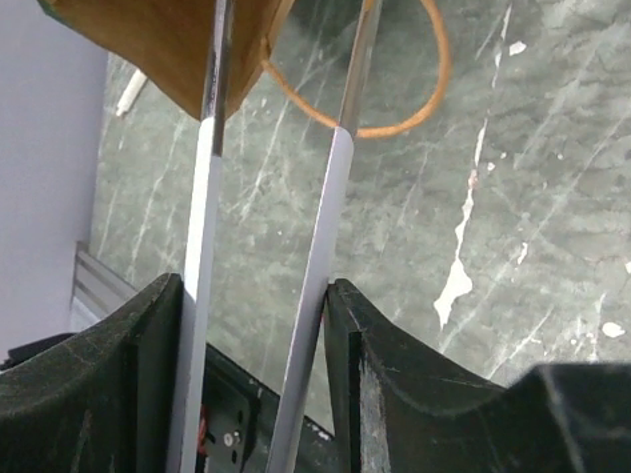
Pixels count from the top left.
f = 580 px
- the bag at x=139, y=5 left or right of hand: Left
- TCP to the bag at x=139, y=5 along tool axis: 21.3 cm
